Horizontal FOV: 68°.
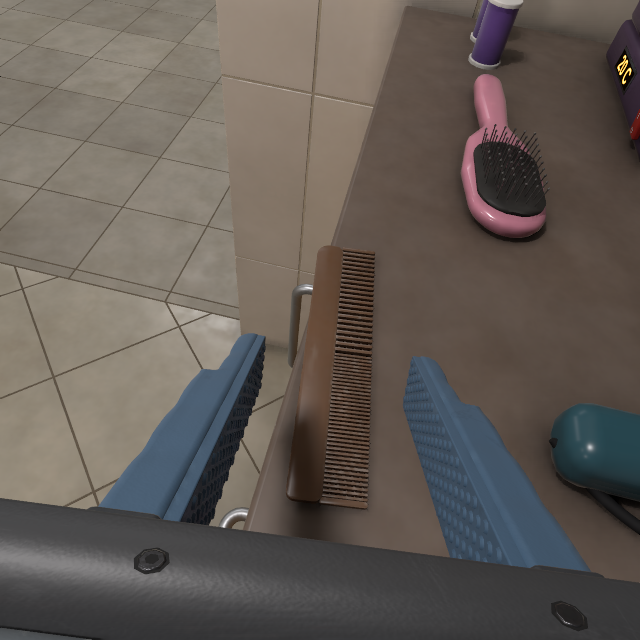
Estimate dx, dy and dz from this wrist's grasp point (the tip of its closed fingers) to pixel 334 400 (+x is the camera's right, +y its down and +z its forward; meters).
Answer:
(0.001, 0.022, 0.056)

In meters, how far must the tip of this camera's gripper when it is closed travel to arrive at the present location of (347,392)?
0.061

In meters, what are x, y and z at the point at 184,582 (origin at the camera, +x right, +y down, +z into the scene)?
(-0.018, 0.035, 0.063)

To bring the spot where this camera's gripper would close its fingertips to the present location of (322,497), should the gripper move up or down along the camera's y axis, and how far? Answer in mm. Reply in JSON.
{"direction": "down", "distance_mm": 63}

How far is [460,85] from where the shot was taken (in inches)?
19.67

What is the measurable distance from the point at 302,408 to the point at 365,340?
60 millimetres

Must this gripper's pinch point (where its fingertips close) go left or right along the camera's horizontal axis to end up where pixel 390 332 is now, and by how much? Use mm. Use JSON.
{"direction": "right", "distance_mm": 37}

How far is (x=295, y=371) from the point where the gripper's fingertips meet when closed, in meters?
0.071

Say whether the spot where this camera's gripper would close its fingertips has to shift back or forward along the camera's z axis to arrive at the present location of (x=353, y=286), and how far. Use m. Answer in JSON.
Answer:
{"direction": "forward", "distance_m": 0.106}

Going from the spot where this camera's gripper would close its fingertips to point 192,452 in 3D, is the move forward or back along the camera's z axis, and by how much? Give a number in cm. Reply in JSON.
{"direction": "back", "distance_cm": 9.6}

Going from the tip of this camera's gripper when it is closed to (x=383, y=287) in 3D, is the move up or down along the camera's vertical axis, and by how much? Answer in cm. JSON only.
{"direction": "up", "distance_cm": 4.4}

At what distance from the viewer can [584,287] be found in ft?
1.102

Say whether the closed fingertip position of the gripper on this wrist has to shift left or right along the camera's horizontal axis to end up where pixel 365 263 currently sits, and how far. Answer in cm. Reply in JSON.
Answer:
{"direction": "right", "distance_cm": 2.5}

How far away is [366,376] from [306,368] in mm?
35

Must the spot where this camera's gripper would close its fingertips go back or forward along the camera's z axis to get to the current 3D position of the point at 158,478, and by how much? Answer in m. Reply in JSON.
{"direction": "back", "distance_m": 0.107}

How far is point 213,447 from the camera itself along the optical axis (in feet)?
0.380

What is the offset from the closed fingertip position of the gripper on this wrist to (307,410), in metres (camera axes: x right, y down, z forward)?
(-0.013, 0.026, 0.049)

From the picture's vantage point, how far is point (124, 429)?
1.153 meters

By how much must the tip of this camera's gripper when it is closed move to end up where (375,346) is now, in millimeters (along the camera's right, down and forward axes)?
(27, -6, 83)

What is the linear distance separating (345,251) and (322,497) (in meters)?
0.169
